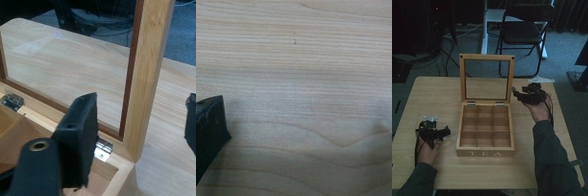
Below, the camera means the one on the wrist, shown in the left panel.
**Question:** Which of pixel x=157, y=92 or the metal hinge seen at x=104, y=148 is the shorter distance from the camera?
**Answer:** metal hinge seen at x=104, y=148

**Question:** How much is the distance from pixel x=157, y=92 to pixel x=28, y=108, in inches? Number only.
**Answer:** 7.9

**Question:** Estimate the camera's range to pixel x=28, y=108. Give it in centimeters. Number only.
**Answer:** 27.2

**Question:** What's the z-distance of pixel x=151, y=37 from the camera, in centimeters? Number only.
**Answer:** 14.3

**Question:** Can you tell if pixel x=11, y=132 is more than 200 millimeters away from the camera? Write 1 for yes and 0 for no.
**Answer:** 1

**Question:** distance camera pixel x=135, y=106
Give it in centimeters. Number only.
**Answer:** 17.6

